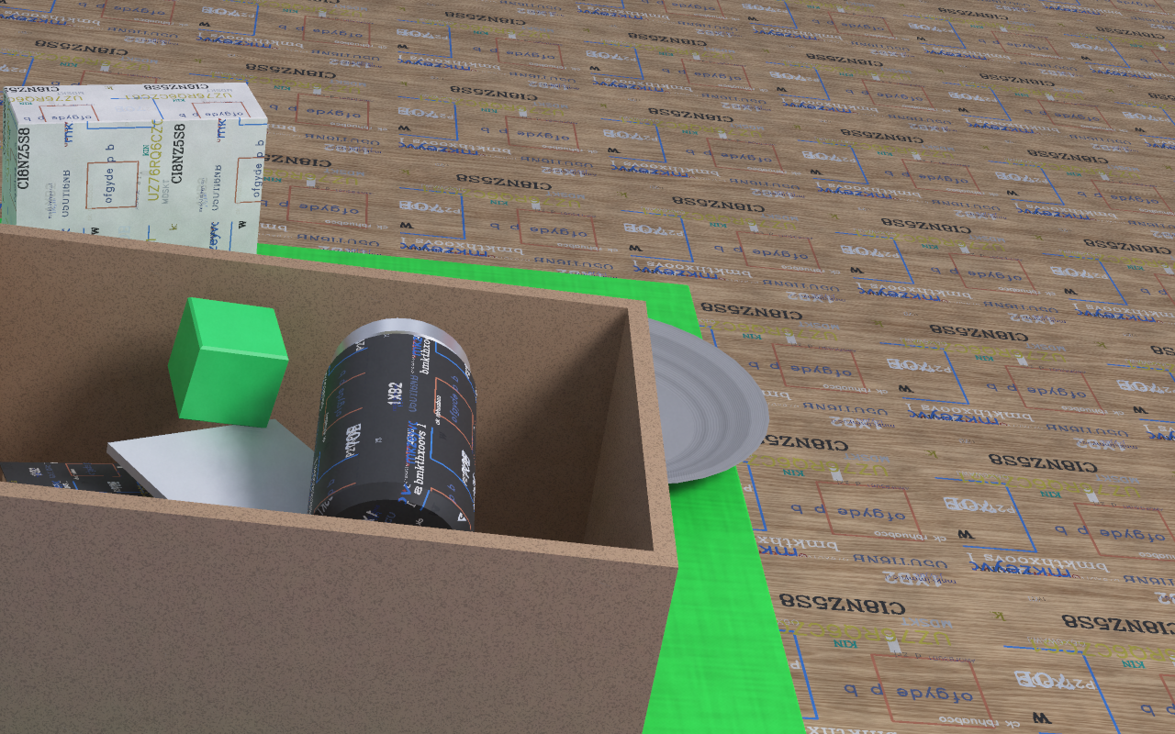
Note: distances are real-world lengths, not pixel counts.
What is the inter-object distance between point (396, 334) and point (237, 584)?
17.1 centimetres

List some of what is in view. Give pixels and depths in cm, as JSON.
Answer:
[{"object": "jar", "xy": [397, 429], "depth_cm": 100.6}]

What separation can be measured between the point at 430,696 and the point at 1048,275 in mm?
2544

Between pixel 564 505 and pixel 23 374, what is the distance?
0.328 metres

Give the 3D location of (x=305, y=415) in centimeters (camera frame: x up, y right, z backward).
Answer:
(-2.8, -16.6, -120.9)

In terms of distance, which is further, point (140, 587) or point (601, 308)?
point (601, 308)

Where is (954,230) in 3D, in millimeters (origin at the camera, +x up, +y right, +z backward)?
(231, 622, -3477)

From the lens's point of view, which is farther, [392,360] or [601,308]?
[601,308]

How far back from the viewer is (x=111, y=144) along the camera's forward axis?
1.350 meters

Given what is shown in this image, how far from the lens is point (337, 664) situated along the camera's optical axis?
0.990 meters

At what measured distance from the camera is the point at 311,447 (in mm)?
1220

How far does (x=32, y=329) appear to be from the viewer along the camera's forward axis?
46.18 inches

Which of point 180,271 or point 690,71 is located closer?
point 180,271

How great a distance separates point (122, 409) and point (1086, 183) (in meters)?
2.827

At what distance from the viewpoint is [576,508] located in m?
1.250

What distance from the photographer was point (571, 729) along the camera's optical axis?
39.99 inches

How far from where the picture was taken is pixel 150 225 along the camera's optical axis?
1392 millimetres

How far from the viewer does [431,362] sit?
1.057 meters
